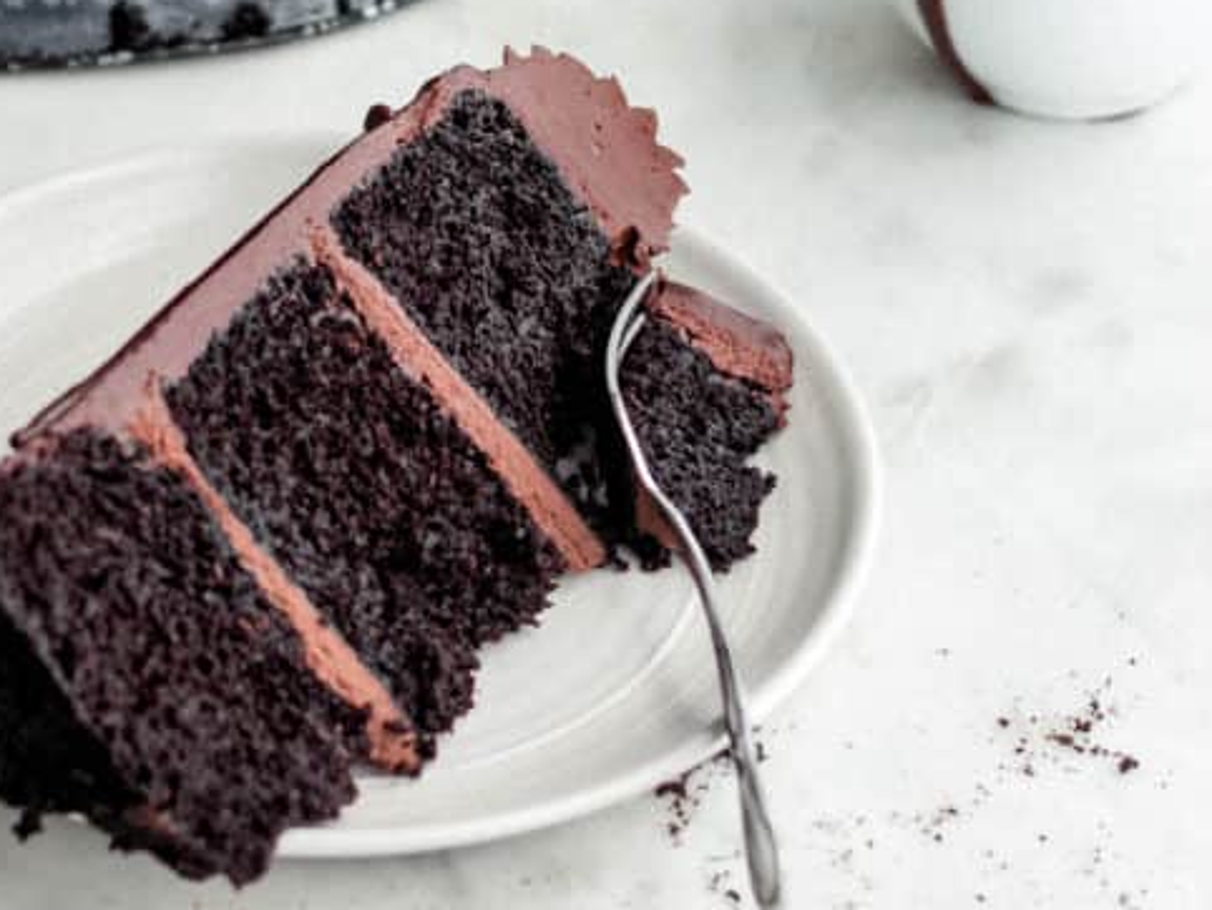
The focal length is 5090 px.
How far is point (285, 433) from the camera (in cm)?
79.9
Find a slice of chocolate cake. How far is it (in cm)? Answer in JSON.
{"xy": [328, 486], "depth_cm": 80.0}
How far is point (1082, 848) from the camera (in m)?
0.794
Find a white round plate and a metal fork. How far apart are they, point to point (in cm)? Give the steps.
White round plate: pixel (101, 287), depth ≈ 86.6 cm
Metal fork: pixel (705, 597), depth ≈ 79.0 cm
Gap in the image plane ≈ 10.9 cm
Depth gap = 86.6 - 79.0 = 7.6 cm
Total distance = √(gap in the image plane² + depth gap²) = √(10.9² + 7.6²) = 13.3 cm
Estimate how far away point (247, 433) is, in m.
0.796
